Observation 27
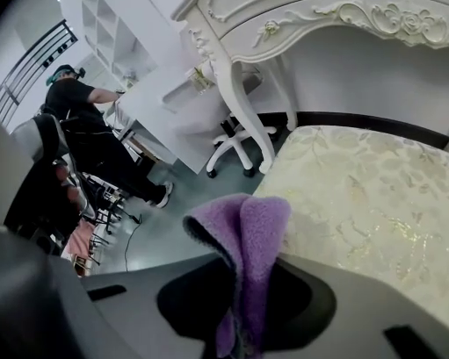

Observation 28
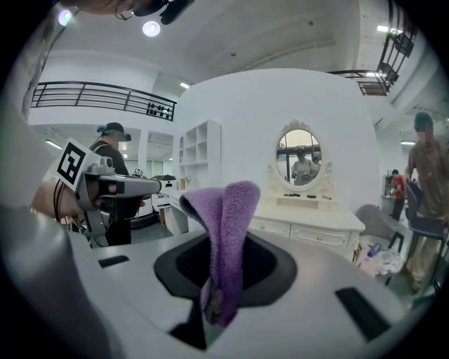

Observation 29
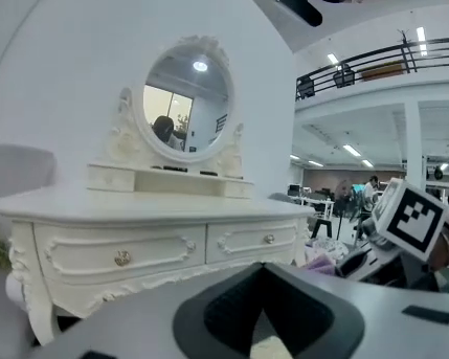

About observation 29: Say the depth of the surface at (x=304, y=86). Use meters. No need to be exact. 3.10 metres
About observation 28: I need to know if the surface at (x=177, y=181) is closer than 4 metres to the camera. yes
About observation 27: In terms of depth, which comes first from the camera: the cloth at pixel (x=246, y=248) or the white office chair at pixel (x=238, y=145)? the cloth
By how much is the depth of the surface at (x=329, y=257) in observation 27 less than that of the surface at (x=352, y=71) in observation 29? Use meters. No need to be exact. 2.05 metres
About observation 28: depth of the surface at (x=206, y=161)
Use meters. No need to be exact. 1.47 metres
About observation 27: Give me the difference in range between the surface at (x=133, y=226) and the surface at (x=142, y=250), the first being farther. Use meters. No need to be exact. 0.33 metres
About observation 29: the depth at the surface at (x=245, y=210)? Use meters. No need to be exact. 0.46 metres
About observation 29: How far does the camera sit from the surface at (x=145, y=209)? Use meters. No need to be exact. 0.34 metres
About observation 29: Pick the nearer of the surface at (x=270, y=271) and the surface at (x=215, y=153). the surface at (x=270, y=271)
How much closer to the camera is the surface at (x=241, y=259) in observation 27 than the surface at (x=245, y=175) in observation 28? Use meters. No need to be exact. 1.24 metres
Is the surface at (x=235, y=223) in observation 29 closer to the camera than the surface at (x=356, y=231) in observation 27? no
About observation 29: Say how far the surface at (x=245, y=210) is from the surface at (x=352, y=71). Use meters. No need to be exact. 3.71 metres
